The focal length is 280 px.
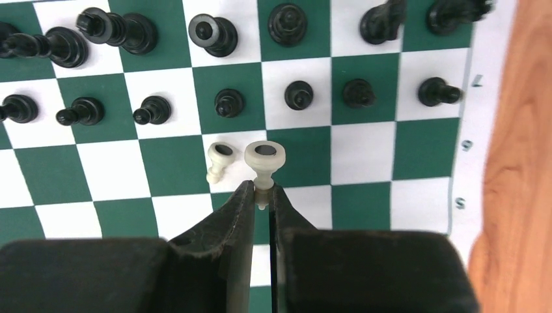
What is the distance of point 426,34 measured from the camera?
14.4 centimetres

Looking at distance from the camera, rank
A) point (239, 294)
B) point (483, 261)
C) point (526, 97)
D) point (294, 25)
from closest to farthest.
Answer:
1. point (239, 294)
2. point (294, 25)
3. point (526, 97)
4. point (483, 261)

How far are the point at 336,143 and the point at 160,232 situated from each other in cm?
12.5

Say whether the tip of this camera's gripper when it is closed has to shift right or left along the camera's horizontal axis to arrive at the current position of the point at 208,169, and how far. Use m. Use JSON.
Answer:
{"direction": "left", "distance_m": 0.032}

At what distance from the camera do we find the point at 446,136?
0.531ft

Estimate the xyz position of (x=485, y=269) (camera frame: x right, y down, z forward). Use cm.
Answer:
(14.9, 8.0, 19.3)

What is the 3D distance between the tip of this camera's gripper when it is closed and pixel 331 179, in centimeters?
4.6

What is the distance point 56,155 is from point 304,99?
0.148 metres

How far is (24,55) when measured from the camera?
118mm

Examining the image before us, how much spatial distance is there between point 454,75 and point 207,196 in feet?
0.514

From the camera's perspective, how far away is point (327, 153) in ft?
0.539

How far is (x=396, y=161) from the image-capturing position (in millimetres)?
166

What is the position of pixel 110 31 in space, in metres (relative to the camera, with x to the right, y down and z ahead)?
(-0.064, -0.049, 0.110)

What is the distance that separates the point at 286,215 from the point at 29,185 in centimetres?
17.0

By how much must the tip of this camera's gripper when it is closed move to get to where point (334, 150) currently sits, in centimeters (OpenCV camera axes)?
(4.2, -2.1, 1.4)

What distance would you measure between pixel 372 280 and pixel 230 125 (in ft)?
0.447

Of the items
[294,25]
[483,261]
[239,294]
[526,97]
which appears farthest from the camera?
[483,261]

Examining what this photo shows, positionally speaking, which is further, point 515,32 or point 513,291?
point 513,291

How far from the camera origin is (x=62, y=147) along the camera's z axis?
161 mm

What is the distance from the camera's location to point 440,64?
5.87 inches

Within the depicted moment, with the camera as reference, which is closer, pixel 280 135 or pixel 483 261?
pixel 280 135

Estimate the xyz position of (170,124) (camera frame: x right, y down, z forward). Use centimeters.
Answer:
(-5.8, -1.7, 15.8)

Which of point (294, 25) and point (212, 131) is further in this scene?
point (212, 131)

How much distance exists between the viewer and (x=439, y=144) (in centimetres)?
16.3

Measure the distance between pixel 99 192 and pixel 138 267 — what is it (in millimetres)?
166

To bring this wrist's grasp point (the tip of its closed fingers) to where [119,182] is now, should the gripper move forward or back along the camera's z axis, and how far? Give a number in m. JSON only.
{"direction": "forward", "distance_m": 0.019}

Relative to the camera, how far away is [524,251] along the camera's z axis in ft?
0.619
